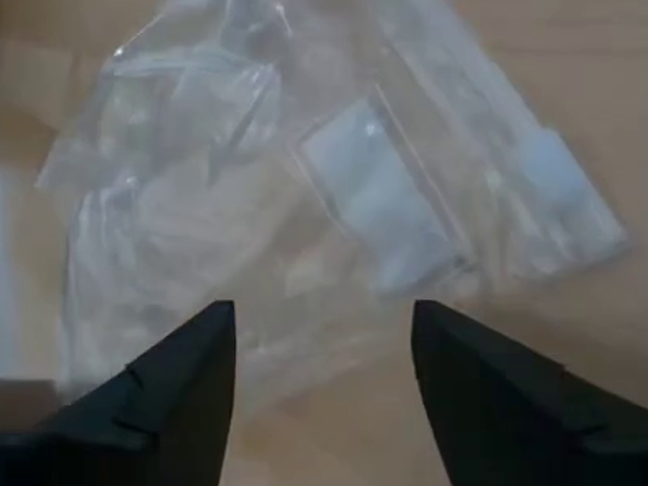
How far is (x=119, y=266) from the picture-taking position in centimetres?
22.4

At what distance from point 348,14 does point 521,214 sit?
7.5cm

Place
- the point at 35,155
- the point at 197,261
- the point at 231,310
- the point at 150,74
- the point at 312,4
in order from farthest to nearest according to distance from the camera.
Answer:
the point at 35,155 > the point at 150,74 > the point at 197,261 > the point at 312,4 > the point at 231,310

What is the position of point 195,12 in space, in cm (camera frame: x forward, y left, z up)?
(20.0, 5.0, 8.9)

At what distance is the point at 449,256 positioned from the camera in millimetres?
122

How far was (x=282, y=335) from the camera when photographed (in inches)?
6.07

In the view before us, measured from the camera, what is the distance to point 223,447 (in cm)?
9.1

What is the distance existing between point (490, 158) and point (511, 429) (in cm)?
6.4

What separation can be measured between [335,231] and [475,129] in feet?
0.146

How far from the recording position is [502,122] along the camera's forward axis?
0.380ft

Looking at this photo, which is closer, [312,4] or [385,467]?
[385,467]

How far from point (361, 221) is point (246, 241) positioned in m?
0.046

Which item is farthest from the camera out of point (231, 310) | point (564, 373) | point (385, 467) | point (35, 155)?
point (35, 155)

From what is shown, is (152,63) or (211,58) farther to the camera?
(152,63)

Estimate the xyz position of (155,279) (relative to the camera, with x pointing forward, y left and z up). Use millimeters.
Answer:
(203, 66, -14)

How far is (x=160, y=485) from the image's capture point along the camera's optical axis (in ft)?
0.190

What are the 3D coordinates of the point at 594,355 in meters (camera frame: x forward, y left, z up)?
(0.101, -0.048, -0.020)

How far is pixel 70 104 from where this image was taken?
0.278 m

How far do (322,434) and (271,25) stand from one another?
0.124 metres

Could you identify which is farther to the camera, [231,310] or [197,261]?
[197,261]

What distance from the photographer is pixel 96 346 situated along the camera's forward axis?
0.232 meters

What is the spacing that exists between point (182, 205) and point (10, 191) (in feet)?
0.686

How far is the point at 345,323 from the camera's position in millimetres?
139
